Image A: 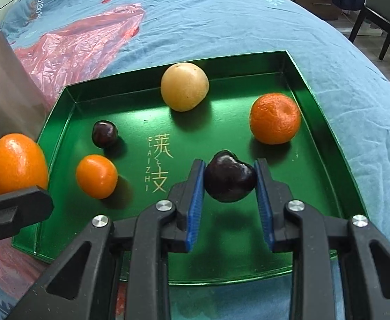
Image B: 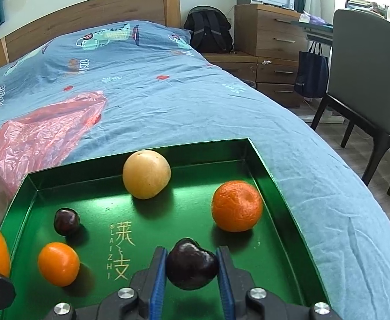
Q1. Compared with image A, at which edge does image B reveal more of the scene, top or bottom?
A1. top

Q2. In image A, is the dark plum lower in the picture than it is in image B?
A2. no

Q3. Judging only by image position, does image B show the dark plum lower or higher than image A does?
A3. lower

